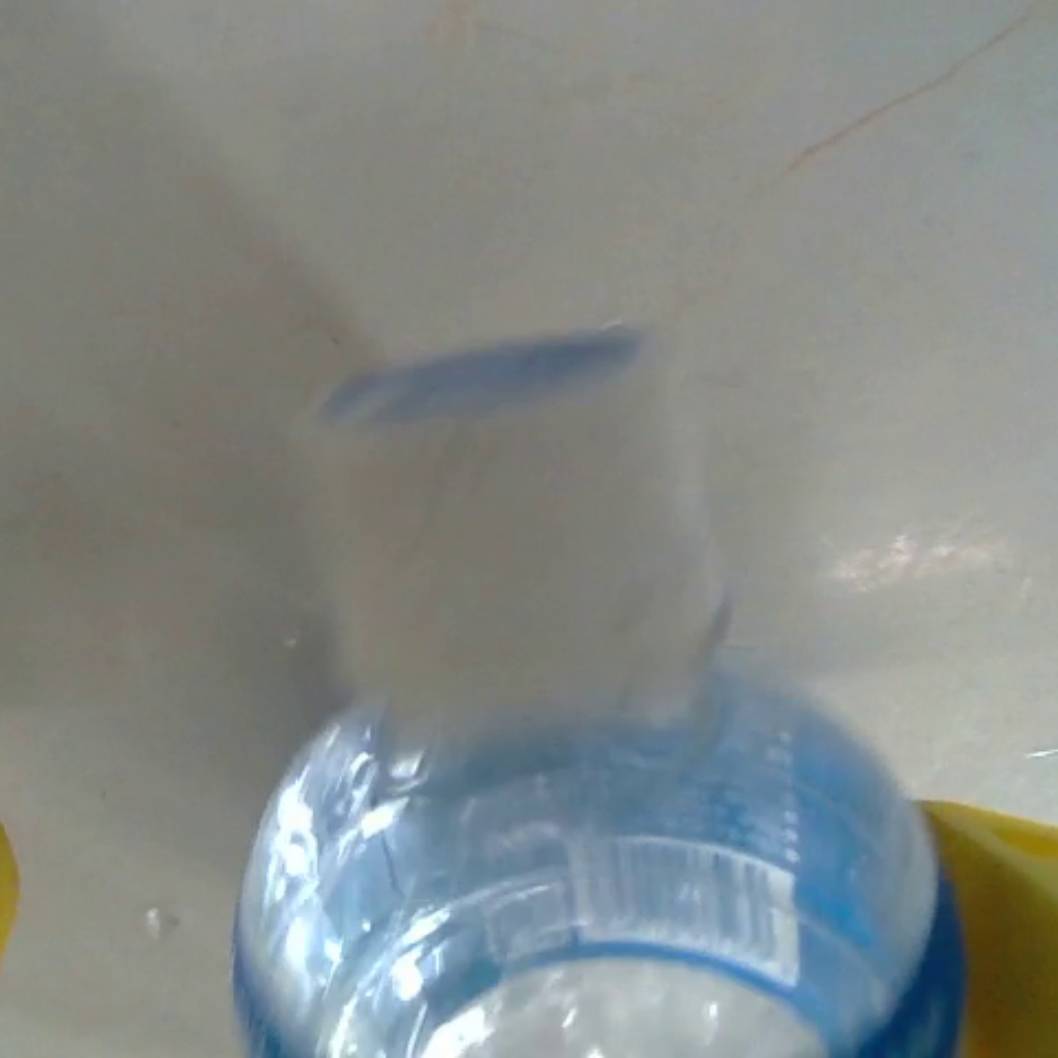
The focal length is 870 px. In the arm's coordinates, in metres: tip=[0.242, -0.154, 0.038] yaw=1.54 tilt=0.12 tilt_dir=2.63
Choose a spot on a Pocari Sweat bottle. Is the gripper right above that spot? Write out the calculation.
Pocari Sweat bottle: pixel (563, 838)
Spot straight below the gripper: (434, 752)
Offset right in the image ≈ 0.015 m
Offset up in the image ≈ -0.009 m
Image right, in the arm's axes = (cos(yaw), sin(yaw)) = (cos(1.54), sin(1.54)) = (0.031, 1.000)
Image up, in the arm's axes = (-sin(yaw), cos(yaw)) = (-1.000, 0.031)
Move = offset right × image right + offset up × image up = 0.015 × (0.031, 1.000) + (-0.009) × (-1.000, 0.031) = (0.009, 0.015) m
Goal = tip + move = (0.242, -0.154) + (0.009, 0.015) = (0.251, -0.139) m
Length of the move = √(0.009² + 0.015²) = 0.017 m
Lined up (within 0.02 m)? 0.017 < 0.02, so yes
